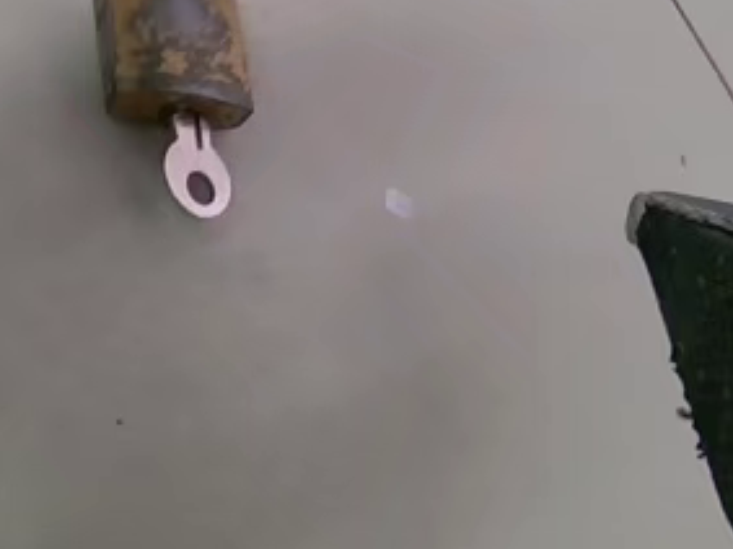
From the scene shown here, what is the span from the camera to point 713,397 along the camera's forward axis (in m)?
0.095

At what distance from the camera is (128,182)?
0.501ft

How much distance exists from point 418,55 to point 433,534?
0.089 meters

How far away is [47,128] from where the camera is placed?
0.492ft

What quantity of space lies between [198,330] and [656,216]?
0.228 ft

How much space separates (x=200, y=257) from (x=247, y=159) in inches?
0.83

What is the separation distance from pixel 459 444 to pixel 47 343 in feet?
0.205

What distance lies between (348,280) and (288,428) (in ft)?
0.091

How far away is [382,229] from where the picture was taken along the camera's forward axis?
0.171 m

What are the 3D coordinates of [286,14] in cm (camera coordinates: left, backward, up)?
(1.4, -18.3, 4.7)

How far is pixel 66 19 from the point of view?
0.160 m

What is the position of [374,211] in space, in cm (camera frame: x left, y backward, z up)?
(-0.1, -17.2, 1.1)

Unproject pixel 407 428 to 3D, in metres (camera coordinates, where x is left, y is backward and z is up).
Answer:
(-0.006, -0.156, -0.022)

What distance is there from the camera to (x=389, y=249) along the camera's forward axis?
0.170m

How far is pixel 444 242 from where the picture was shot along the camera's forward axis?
175 millimetres

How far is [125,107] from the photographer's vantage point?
5.90 inches

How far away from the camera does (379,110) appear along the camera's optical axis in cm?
18.3
